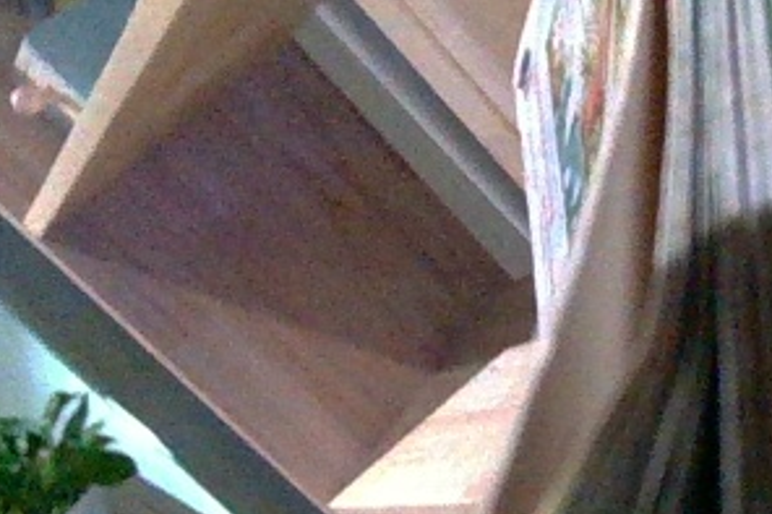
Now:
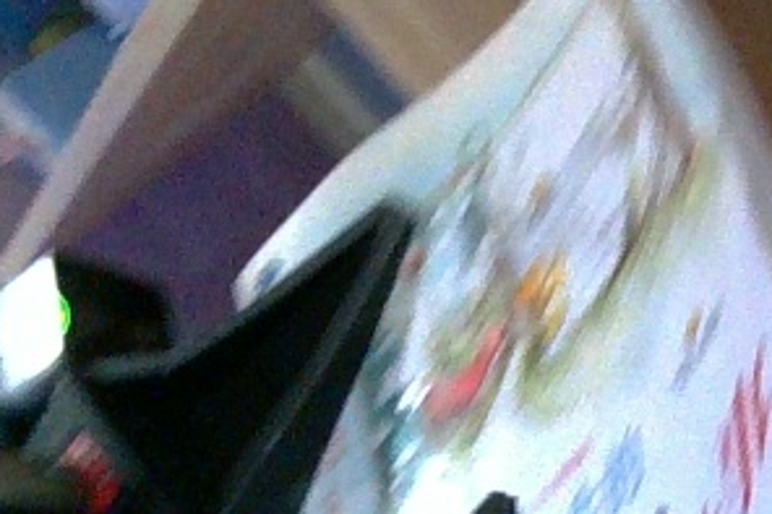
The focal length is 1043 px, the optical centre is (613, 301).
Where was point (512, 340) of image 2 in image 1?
moved
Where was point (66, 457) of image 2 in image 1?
moved
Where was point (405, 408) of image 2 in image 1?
moved
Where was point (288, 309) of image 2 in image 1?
moved
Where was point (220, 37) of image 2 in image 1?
out of view
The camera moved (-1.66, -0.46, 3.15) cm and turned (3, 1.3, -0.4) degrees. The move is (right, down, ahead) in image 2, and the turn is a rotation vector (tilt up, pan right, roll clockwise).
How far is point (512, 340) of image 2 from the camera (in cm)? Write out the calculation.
Match in image 1: it moved, so can't triangulate
Depth: about 18.6 cm
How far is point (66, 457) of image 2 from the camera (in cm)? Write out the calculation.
Match in image 1: it moved, so can't triangulate
Depth: about 22.7 cm
